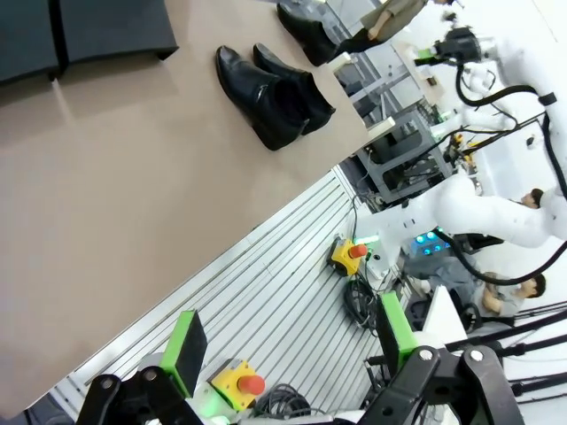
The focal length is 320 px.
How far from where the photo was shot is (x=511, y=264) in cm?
274.0

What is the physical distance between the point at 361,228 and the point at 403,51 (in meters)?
1.980

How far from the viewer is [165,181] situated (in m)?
0.482

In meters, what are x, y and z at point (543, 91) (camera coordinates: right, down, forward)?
(0.609, -0.298, 0.539)

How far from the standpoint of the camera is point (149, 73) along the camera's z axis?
51.5 cm

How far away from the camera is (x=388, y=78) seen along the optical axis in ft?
8.076

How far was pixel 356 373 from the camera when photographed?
0.853 meters

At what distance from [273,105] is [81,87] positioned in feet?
1.202

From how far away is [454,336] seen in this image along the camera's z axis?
3.826 ft

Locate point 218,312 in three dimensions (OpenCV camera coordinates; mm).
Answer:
(-138, 192, 627)

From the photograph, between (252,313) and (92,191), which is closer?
(92,191)

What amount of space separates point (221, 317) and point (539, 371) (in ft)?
8.242

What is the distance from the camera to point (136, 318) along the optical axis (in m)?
0.384

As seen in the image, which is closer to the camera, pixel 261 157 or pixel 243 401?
pixel 243 401

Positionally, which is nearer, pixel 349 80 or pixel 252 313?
pixel 252 313

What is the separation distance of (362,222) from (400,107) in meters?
3.450

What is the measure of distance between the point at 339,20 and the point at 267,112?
429.0cm

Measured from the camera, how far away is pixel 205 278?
0.632m

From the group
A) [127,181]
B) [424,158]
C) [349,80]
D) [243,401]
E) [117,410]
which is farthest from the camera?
[349,80]

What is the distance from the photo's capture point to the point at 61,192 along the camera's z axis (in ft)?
1.178

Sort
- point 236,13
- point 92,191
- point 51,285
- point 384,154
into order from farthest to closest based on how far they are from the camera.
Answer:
point 384,154
point 236,13
point 92,191
point 51,285

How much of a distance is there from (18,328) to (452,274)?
292.6cm

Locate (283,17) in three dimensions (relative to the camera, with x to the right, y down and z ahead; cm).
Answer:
(-0.9, -66.5, 92.3)
